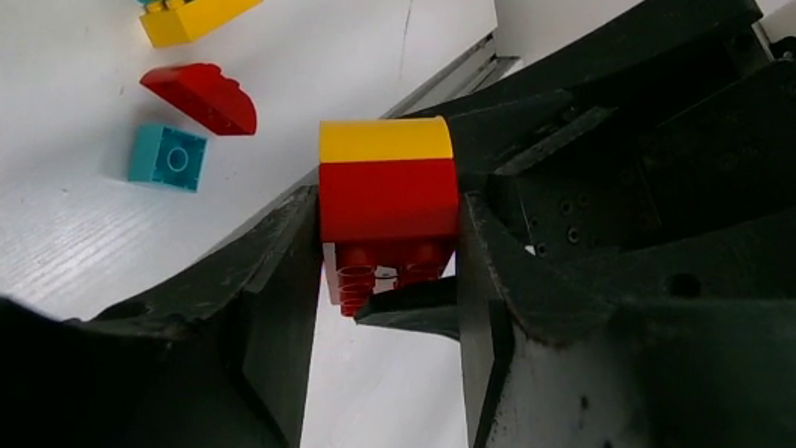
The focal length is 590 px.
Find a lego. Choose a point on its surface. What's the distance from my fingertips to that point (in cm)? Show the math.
Where the fingertips would meet: at (388, 204), depth ≈ 14.9 cm
Lego: at (196, 88), depth ≈ 31.9 cm
Ahead = object depth - fingertip depth = 31.9 - 14.9 = 17.0 cm
Right of the fingertips ≈ -11.1 cm
Down from the fingertips ≈ -4.4 cm
Straight-line distance = √(ahead² + right² + down²) = √(17.0² + (-11.1)² + (-4.4)²) = 20.8 cm
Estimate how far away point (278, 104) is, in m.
0.42
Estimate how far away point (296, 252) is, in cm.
10.9
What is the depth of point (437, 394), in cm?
63.2
